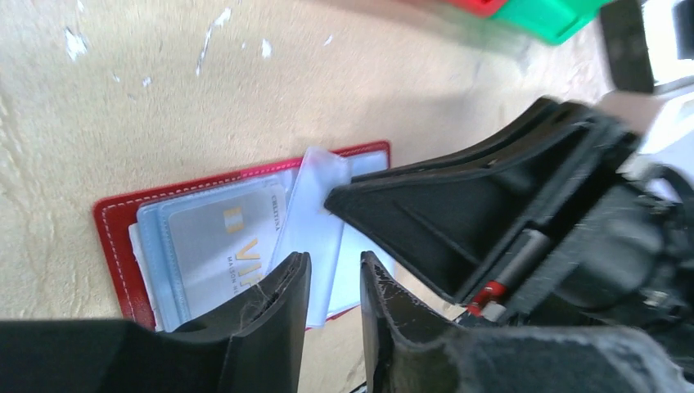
### Which way should someone move the silver-grey credit card at (x=217, y=246) so it appears centred left-to-right in the photo, with the camera unchanged?
a. right
b. left
a. right

### Left or right: which way does the dark red card holder at (x=110, y=237) travel to reach the silver-grey credit card at (x=217, y=246) in this shot?
a. left
b. right
b. right

